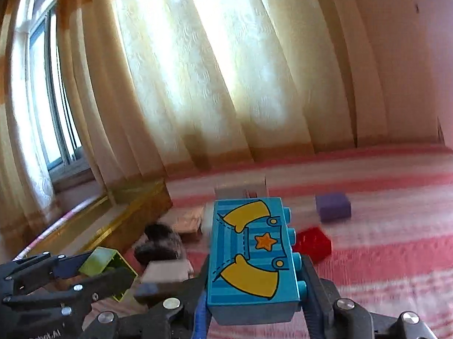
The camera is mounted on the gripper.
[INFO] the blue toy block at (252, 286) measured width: 4.3 cm
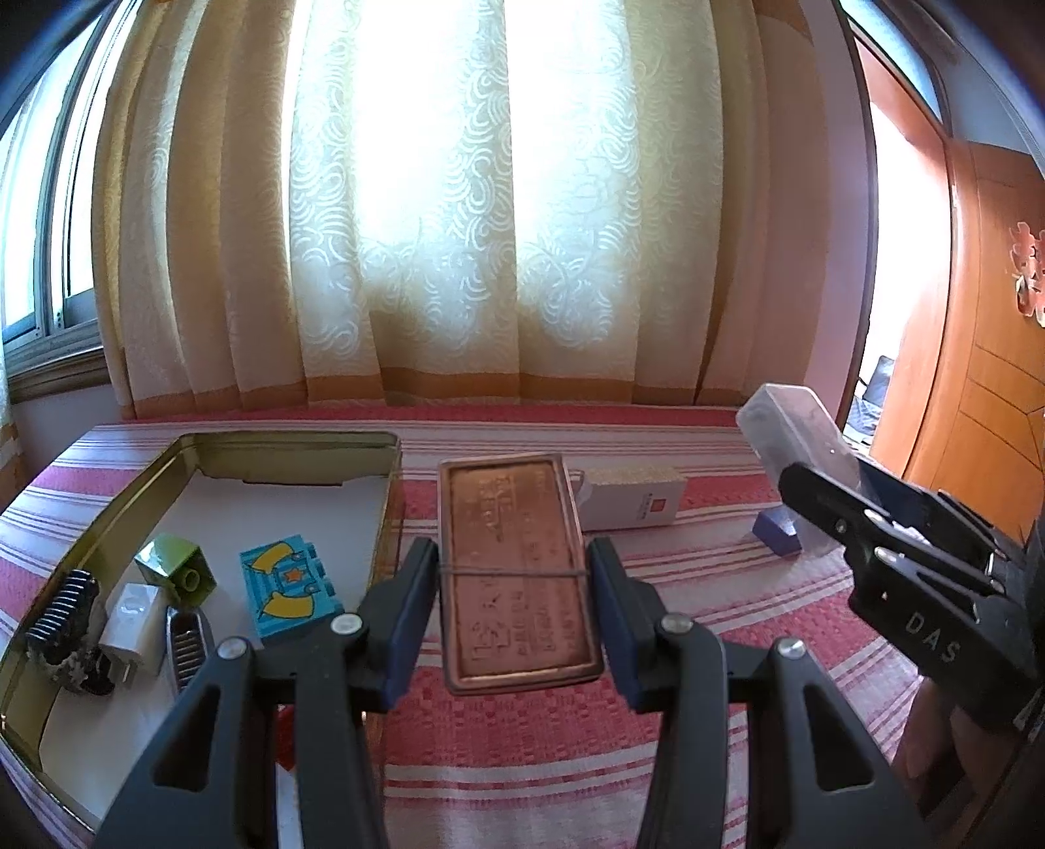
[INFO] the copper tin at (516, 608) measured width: 4.0 cm
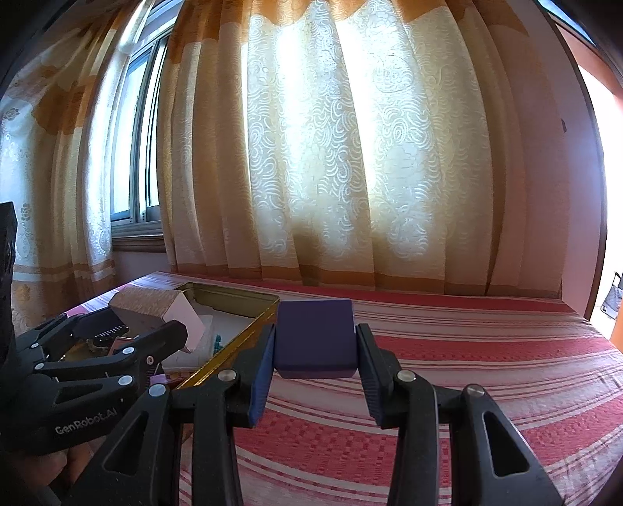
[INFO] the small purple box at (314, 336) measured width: 3.8 cm
